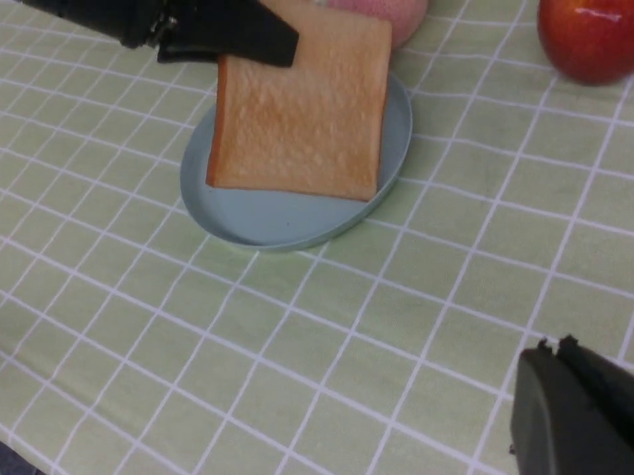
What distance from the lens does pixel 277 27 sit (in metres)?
0.355

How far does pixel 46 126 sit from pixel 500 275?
0.491 m

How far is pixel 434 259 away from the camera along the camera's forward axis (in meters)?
0.385

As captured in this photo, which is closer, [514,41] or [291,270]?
[291,270]

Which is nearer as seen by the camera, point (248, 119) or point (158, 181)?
point (248, 119)

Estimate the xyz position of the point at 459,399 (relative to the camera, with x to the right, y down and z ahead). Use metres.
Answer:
(0.080, 0.090, 0.333)

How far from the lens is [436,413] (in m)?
0.333

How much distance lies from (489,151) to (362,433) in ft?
0.691

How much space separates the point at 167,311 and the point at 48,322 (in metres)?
0.107

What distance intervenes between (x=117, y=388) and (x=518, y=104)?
345 millimetres

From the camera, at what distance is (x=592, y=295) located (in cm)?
34.0

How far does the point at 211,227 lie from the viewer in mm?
446

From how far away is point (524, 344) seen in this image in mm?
338

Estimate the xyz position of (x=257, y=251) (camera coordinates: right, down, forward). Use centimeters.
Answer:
(-4.4, 1.0, 43.7)

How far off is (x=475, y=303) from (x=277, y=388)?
0.133 m

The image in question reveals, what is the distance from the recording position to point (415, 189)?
1.381 ft

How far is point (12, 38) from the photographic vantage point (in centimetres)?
76.6

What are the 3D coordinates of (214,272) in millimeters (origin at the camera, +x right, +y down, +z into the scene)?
(-76, 26, 441)

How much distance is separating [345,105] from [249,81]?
0.067m

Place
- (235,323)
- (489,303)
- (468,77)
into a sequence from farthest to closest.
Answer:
(468,77)
(235,323)
(489,303)

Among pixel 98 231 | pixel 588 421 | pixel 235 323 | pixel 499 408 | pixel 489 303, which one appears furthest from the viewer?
pixel 98 231

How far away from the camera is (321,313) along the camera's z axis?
392mm

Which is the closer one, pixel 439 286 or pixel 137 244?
pixel 439 286
